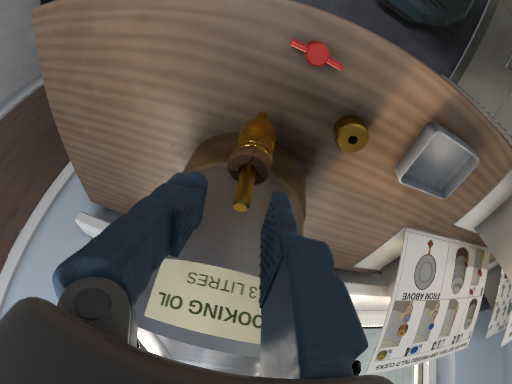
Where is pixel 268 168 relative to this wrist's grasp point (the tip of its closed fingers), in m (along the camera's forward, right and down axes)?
(-0.004, 0.002, -0.028)

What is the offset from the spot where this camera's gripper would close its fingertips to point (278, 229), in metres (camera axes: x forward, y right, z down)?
(-0.050, 0.003, 0.003)

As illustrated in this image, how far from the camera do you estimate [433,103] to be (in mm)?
180

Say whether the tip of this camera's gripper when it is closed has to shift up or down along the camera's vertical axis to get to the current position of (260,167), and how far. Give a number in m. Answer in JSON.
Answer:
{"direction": "up", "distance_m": 0.028}

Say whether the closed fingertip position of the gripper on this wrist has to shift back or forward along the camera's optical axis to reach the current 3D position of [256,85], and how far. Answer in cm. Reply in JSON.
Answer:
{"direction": "forward", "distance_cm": 6.8}

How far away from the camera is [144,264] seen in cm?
7.1

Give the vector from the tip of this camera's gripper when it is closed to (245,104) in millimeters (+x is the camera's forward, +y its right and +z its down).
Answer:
(87, -18, -109)

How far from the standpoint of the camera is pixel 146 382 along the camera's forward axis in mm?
21

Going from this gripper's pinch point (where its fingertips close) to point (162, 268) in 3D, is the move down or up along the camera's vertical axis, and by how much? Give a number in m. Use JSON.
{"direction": "down", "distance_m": 0.047}

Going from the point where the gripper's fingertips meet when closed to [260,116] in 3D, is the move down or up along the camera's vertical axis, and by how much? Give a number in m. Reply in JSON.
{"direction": "up", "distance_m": 0.077}

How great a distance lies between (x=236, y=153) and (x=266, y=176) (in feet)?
0.082

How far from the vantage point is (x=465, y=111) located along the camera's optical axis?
0.561ft

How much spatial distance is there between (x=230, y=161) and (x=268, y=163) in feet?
0.079

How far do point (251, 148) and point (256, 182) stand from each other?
0.025 m

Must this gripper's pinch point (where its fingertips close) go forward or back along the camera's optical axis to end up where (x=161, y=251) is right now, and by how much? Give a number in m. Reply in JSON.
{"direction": "back", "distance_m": 0.055}

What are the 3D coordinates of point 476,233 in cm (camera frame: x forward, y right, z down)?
(33.6, 52.7, 9.9)

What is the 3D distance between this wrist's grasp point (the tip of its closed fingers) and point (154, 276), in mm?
103

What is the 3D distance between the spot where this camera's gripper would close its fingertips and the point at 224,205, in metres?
0.058

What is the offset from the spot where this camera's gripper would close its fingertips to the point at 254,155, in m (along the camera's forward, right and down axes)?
(-0.011, -0.007, -0.035)

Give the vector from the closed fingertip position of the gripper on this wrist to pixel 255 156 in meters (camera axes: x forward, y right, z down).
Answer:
(-0.011, -0.007, -0.034)
